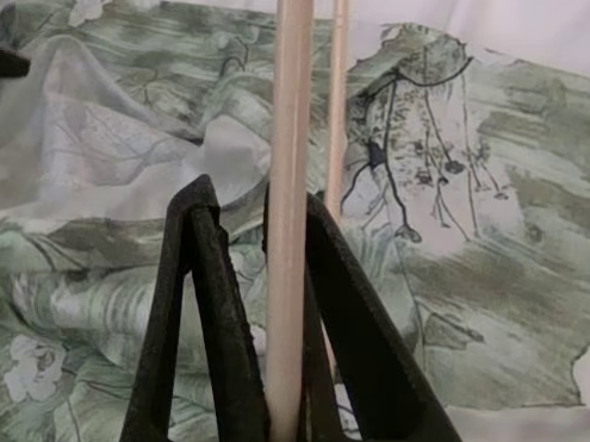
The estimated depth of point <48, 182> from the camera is 40.3 cm.
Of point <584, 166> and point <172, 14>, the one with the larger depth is point <172, 14>.
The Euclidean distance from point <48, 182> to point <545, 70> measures 25.3 cm.
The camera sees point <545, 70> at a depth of 36.0 cm.
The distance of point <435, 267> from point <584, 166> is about 7.6 cm.
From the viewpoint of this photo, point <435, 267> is 32.5 cm away.
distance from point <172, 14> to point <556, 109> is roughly 22.5 cm
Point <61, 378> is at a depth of 35.3 cm.
